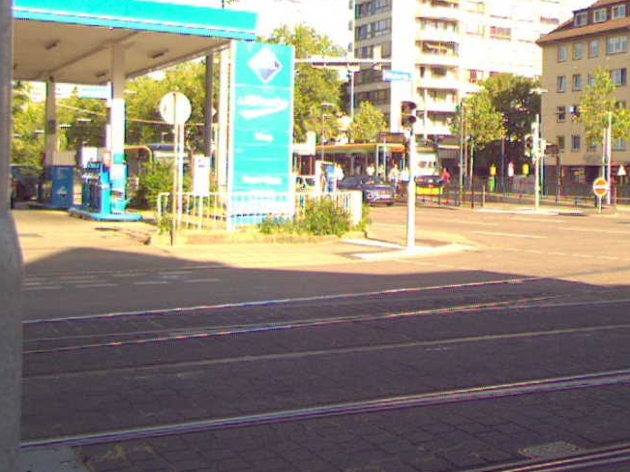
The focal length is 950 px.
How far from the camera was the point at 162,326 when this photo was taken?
8.43m

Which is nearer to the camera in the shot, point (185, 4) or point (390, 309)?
point (390, 309)

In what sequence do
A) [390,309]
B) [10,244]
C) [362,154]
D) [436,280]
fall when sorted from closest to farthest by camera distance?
[390,309] < [436,280] < [10,244] < [362,154]

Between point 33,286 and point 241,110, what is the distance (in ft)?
28.9

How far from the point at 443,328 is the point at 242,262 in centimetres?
734

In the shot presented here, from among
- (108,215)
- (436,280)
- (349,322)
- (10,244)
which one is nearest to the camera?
(349,322)

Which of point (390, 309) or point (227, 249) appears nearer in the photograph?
point (390, 309)

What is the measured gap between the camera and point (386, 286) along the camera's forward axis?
1095cm

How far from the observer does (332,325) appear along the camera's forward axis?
27.1 feet

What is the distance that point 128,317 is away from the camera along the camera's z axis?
867 centimetres

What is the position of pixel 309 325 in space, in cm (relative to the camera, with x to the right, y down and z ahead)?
(-4, 73, 827)

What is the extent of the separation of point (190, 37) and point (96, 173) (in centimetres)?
435

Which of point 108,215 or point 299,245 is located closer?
point 299,245

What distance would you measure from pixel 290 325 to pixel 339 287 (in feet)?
8.58

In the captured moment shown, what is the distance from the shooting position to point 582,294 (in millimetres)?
10456

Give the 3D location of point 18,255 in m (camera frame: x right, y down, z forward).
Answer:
(-4.61, 0.27, 15.41)

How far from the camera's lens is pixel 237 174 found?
781 inches

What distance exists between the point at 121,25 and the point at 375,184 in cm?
2377

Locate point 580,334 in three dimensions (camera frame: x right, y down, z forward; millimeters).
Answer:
(2191, 778, 7774)

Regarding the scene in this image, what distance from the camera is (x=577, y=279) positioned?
11.9 m

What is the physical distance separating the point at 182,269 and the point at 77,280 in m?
1.86

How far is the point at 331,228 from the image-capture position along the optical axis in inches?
784

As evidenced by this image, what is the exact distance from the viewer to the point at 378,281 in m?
11.6
